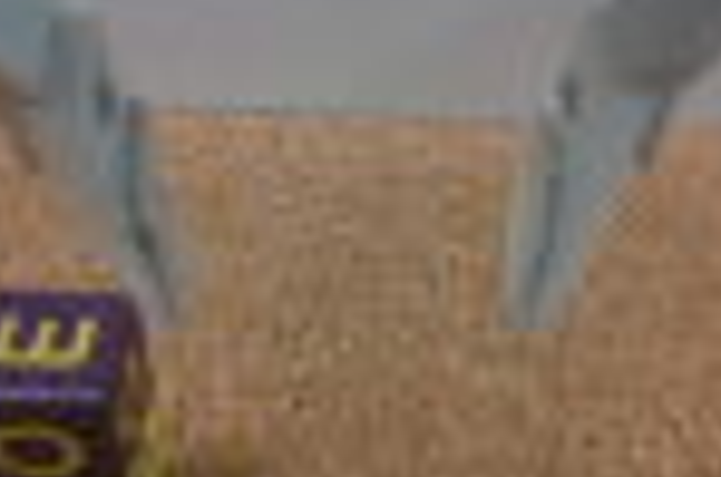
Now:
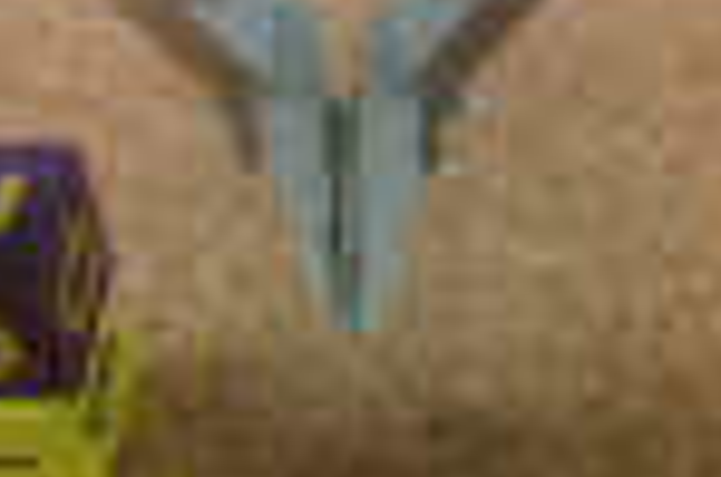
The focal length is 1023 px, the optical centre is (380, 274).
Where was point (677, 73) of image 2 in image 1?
[616, 227]
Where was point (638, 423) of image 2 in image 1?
out of view
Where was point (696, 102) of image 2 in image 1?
[629, 253]
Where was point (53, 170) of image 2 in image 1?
[118, 315]
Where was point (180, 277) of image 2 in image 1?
[199, 386]
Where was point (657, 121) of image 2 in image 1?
[598, 268]
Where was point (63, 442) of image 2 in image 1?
out of view
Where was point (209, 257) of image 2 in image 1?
[223, 370]
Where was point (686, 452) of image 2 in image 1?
out of view
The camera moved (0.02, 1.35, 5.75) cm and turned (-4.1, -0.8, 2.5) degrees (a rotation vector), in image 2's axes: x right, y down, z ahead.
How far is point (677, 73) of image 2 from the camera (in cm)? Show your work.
In image 1: (616, 227)
Lens distortion: small
Without the rotation = (616, 227) rotated by (4.1, 0.8, -2.5) degrees = (629, 142)
Parallax in y = 142 - 73 = 69 px
Pixels from centre = 142 - 274 = -132 px
Depth = (focal length × move down - pixels from centre × move ahead) / parallax = (1023 × 1.35 - (-132) × 5.75) / 69 = (1381.05 - (-759)) / 69 = 2140.05 / 69 = 31.0 cm
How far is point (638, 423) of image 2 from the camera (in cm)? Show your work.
In image 1: out of view, so can't triangulate
Depth by eye ≈ 22.5 cm
